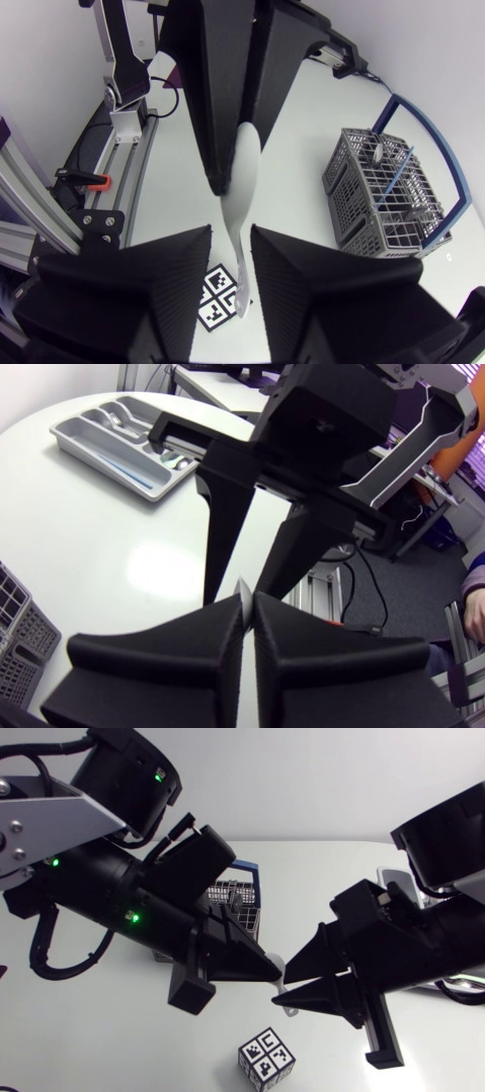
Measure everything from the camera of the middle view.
(1) What's the z-distance of the drawer tray @ (114, 442) from the camera? Round it.
Solution: 0.48 m
(2) Can you tell how far pixel (305, 497) is from the camera? Round it.
Solution: 0.13 m
(3) What's the camera depth reading for pixel (337, 403)? Round it.
Solution: 0.08 m
(4) Please report the distance between the lens and pixel (34, 494). Round it.
Solution: 0.37 m
(5) Which is nearer to us in this shot, pixel (320, 369) or pixel (274, 371)?
Solution: pixel (320, 369)
(6) Pixel (111, 369): how much farther than pixel (323, 408)? Round it.
Solution: 0.78 m
